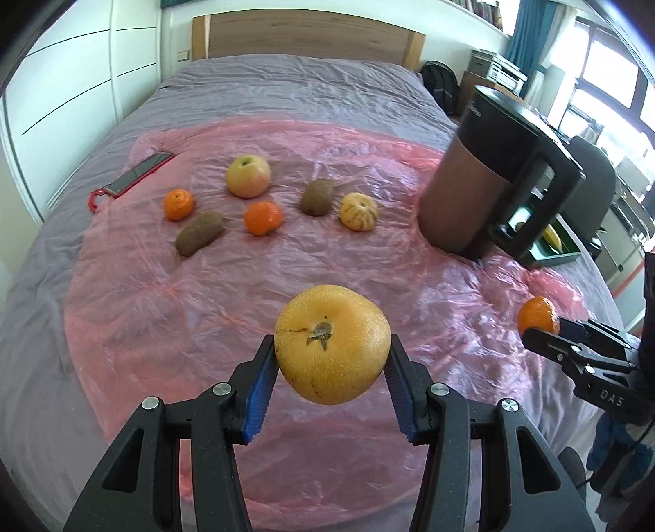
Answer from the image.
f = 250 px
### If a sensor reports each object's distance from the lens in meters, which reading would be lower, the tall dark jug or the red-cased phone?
The tall dark jug.

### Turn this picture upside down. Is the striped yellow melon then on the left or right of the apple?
Left.

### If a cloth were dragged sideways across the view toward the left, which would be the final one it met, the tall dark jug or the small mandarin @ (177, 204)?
The small mandarin.

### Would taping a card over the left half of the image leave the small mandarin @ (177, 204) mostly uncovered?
No.

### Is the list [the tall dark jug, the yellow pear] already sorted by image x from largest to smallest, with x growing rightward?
Yes.

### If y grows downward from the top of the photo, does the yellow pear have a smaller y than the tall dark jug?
No.

